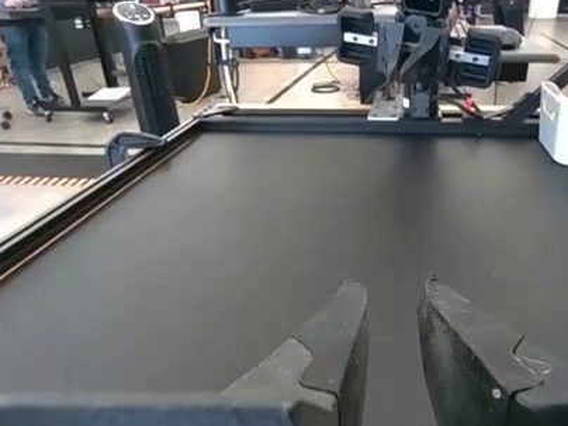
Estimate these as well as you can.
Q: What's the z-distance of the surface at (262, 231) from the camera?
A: The depth is 45.9cm.
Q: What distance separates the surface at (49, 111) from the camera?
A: Roughly 417.8cm.
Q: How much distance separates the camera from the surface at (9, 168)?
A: 320.5cm.
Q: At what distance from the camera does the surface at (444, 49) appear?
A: The surface at (444, 49) sits about 52.0cm away.
